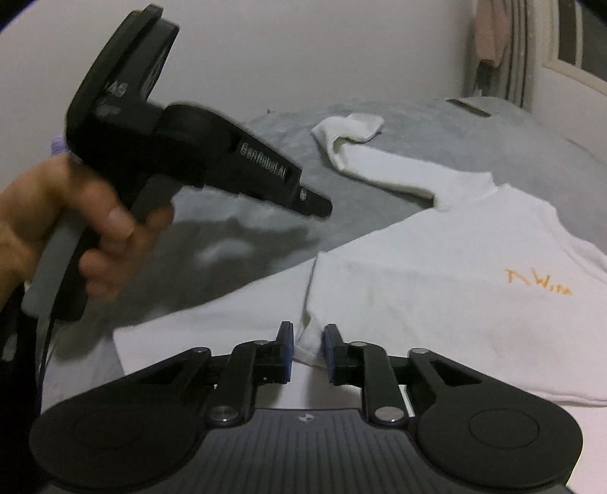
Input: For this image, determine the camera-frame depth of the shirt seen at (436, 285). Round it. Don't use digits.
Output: Twenty centimetres
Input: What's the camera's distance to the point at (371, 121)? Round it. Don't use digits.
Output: Forty-six centimetres
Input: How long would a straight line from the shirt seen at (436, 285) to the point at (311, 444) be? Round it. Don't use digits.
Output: Eighteen centimetres
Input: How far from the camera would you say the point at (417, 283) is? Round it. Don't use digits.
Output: Twenty centimetres
